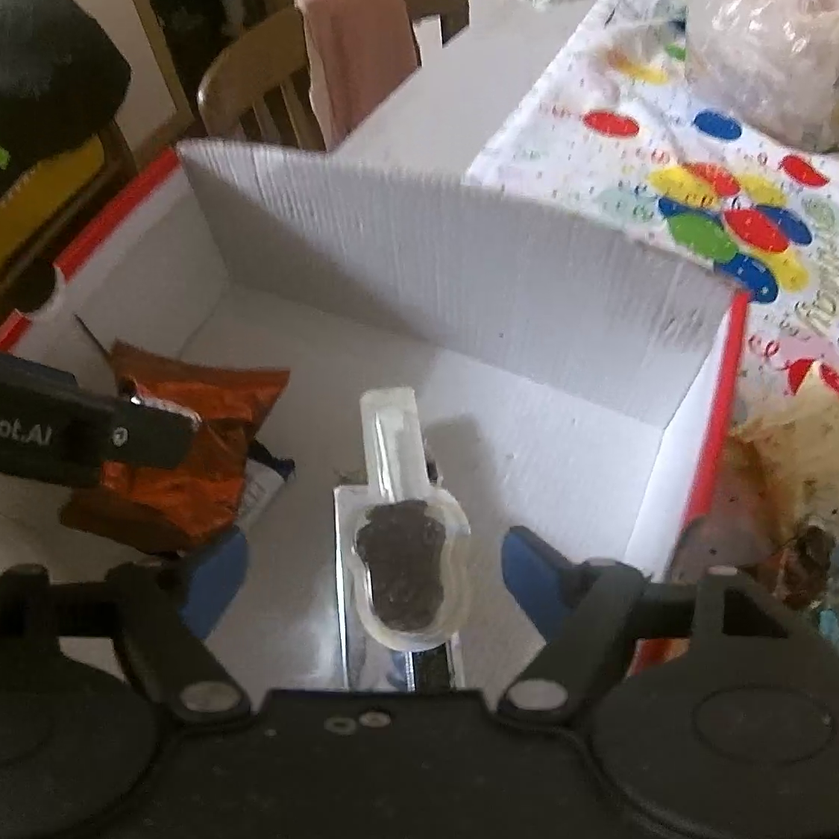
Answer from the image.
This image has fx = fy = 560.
Were the orange-red foil bag near (154, 510) exchanged with an item placed at the very middle of the picture, in which direction, right or left, would the orange-red foil bag near (154, 510) be carried? right
Should a person facing the camera turn left to look at the orange-red foil bag near (154, 510)? no
